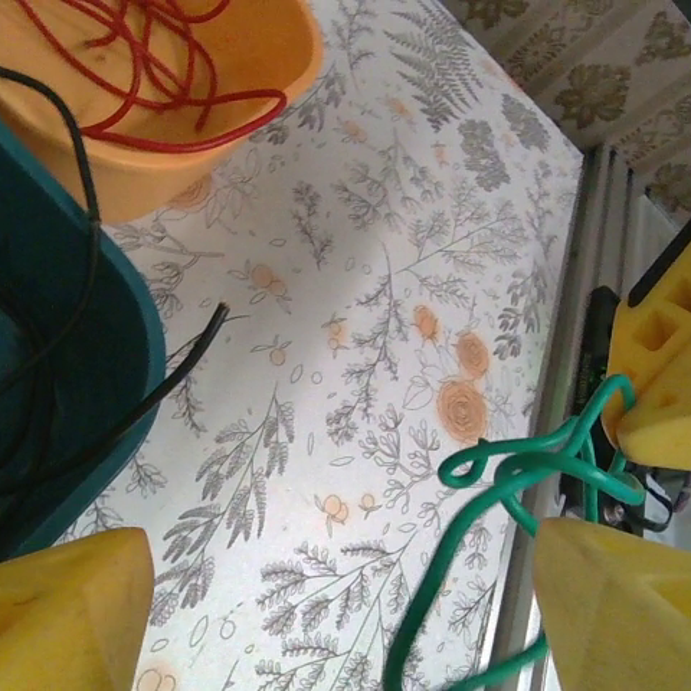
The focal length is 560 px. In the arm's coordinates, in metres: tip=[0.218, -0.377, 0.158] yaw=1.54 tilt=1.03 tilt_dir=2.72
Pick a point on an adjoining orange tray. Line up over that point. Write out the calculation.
Adjoining orange tray: pixel (264, 43)
Spot straight below the gripper: (134, 592)
Gap right in the image ≈ 0.013 m
Gap up in the image ≈ 0.246 m
Image right, in the arm's axes = (cos(yaw), sin(yaw)) = (cos(1.54), sin(1.54)) = (0.031, 1.000)
Image up, in the arm's axes = (-sin(yaw), cos(yaw)) = (-1.000, 0.031)
Move = gap right × image right + gap up × image up = 0.013 × (0.031, 1.000) + 0.246 × (-1.000, 0.031) = (-0.246, 0.021) m
Target = tip + move = (0.218, -0.377) + (-0.246, 0.021) = (-0.028, -0.356) m
Length of the move = √((-0.246)² + 0.021²) = 0.247 m
Lined up already (within 0.02 m)? 0.247 ≥ 0.02, so no
